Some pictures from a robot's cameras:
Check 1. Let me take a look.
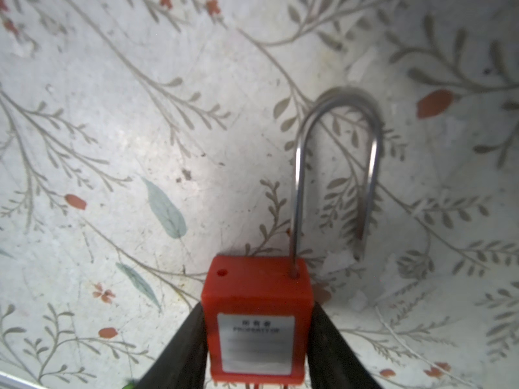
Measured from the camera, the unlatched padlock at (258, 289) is 8cm away.
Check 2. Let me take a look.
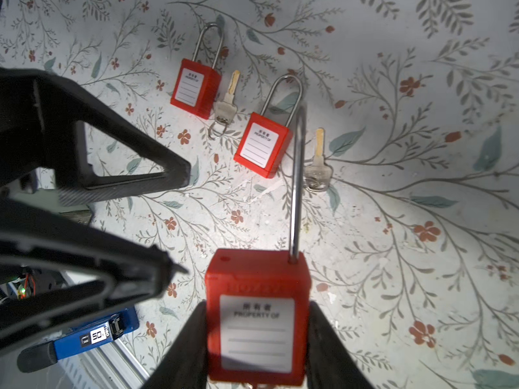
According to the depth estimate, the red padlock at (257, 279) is 8cm from the camera.
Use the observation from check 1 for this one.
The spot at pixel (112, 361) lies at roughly 12cm from the camera.
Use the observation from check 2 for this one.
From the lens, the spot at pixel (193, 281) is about 25cm away.
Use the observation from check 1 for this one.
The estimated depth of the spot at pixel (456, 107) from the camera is 7cm.
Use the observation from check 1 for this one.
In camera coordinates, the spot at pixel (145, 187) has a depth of 8cm.
